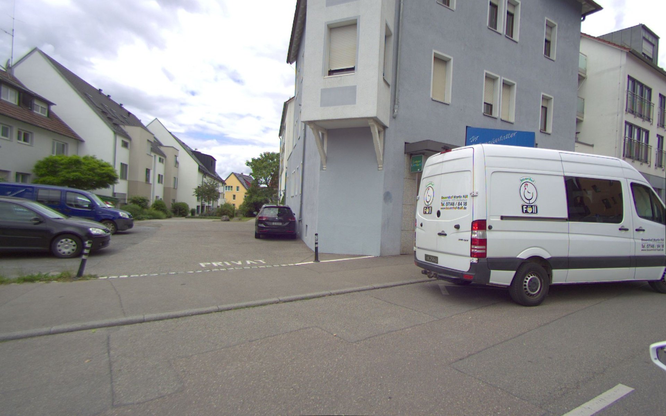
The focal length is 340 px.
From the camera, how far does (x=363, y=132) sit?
10590 millimetres

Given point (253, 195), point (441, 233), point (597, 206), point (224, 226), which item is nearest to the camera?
point (441, 233)

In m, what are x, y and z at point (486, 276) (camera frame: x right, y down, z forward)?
(2.37, 0.99, 5.39)

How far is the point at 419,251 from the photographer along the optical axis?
677cm

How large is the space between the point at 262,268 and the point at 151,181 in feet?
127

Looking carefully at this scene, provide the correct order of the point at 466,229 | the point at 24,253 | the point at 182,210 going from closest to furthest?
the point at 466,229 → the point at 24,253 → the point at 182,210

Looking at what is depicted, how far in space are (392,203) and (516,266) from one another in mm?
5270

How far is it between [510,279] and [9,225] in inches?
439

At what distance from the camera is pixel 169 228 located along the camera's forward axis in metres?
16.1

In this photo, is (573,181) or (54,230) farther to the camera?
(54,230)

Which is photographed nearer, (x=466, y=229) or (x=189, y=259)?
(x=466, y=229)

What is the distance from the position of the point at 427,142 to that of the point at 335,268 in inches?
178

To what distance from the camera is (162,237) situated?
13.1m

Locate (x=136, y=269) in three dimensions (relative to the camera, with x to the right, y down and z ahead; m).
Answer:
(-4.39, 1.24, 7.52)

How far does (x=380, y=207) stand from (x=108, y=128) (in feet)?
94.8

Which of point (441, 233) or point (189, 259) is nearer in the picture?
point (441, 233)

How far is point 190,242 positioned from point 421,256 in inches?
341

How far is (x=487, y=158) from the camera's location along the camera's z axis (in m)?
5.53

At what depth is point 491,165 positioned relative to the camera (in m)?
5.53

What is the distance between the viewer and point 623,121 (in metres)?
21.9

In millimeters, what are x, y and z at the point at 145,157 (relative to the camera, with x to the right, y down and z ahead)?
(-19681, -5335, 35461)

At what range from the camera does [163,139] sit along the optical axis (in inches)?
1979

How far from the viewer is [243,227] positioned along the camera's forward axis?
18124 mm
